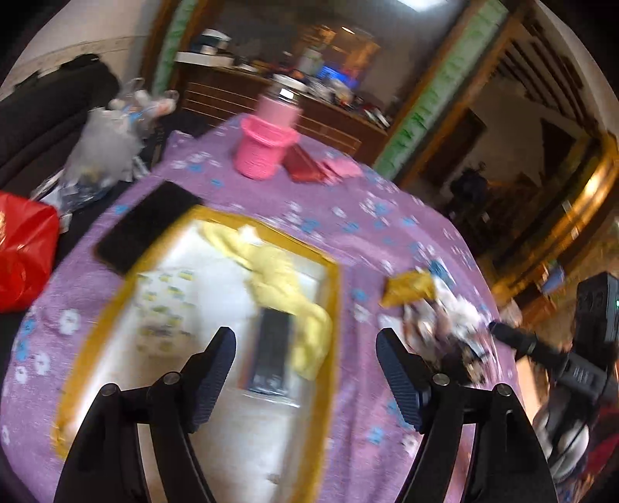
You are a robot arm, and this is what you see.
Prompt: Give me the range from the camera to the surface at [406, 394]. Answer in centimeters. Just the number.
Response: 7.2

Prompt: Pick the nearer of the surface at [409, 132] and the surface at [409, 384].
Response: surface at [409, 384]

Prompt: Estimate the camera's range to the surface at [402, 394]. Answer in centimeters. Just the number.
Response: 7.7

Prompt: I'm wondering how far the surface at [286, 165] is from the surface at [471, 236]. Answer in centimeters. Just the number.
Response: 307.5

Prompt: Work out which of the surface at [471, 236] and the surface at [377, 216] is closer to the camera.
Response: surface at [377, 216]

